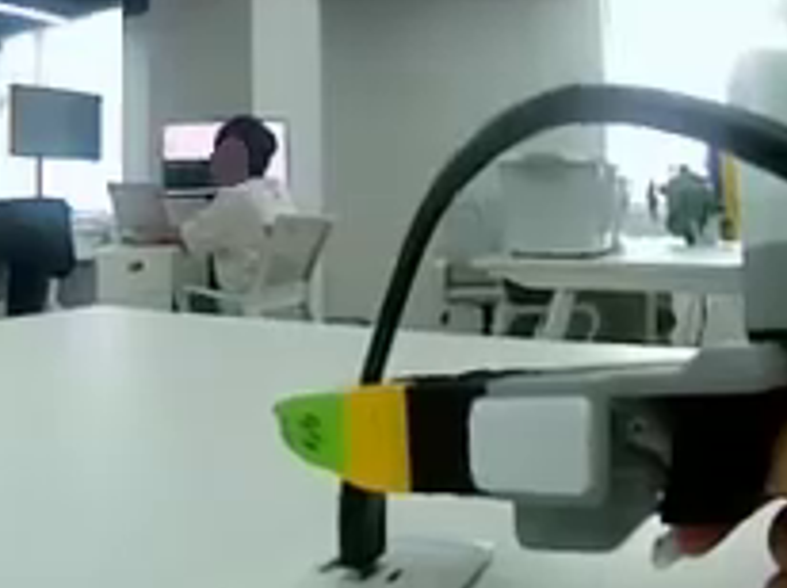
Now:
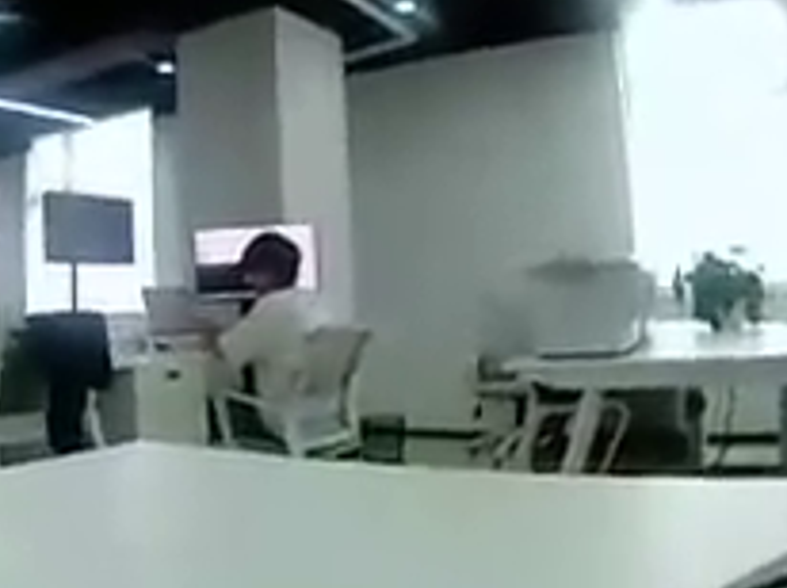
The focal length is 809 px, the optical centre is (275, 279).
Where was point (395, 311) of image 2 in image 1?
[364, 213]
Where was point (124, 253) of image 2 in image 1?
[91, 148]
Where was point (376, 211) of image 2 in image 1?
[348, 114]
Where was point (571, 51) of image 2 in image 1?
out of view
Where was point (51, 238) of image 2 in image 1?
[17, 132]
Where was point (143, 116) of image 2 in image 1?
[114, 15]
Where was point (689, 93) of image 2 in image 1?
[669, 10]
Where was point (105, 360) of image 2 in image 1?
[67, 249]
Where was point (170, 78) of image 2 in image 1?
out of view
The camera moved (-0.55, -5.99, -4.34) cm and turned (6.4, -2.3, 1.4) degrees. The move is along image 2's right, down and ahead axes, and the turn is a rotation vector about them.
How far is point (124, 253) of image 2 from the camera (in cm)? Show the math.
Match in image 1: (91, 148)
Lens distortion: small
With the camera's turn undone = (91, 148) rotated by (-6.4, 2.3, -1.4) degrees = (125, 244)
Disparity in y = 244 - 253 = -9 px, too small to triangulate
Depth by eye ≈ 418.5 cm
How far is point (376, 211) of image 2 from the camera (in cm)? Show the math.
Match in image 1: (348, 114)
Lens distortion: small
With the camera's turn undone = (348, 114) rotated by (-6.4, 2.3, -1.4) degrees = (377, 204)
Disparity in y = 204 - 211 = -7 px, too small to triangulate
Depth by eye ≈ 565.5 cm
